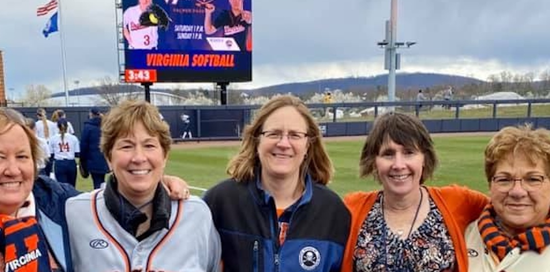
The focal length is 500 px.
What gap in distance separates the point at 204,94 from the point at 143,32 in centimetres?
5340

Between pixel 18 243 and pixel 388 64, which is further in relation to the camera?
pixel 388 64

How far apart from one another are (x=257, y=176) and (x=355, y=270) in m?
0.66

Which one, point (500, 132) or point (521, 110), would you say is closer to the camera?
point (500, 132)

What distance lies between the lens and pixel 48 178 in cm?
253

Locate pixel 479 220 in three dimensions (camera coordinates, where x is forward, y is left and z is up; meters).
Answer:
(2.46, -0.95, -0.40)

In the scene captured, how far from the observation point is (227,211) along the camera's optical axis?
248cm

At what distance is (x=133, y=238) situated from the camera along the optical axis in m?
2.16

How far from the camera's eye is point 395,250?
7.87 ft

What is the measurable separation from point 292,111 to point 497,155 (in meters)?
0.96

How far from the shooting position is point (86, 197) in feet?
7.55

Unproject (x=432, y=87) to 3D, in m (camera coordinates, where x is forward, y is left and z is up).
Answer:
(79.69, -23.74, 7.34)

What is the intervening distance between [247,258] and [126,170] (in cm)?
70

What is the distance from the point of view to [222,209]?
250cm

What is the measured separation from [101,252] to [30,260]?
30cm

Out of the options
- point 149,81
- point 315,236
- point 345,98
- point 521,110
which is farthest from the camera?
point 345,98

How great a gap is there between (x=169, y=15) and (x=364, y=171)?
1009 inches

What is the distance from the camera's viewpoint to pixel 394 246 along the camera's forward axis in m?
2.41

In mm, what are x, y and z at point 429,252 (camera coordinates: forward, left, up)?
(2374, -703, -534)

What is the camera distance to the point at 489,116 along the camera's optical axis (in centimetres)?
3673

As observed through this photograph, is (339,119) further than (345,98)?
No

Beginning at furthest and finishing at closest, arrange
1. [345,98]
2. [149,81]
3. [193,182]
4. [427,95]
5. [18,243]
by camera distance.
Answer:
1. [345,98]
2. [427,95]
3. [149,81]
4. [193,182]
5. [18,243]

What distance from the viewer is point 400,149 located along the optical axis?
2507 millimetres
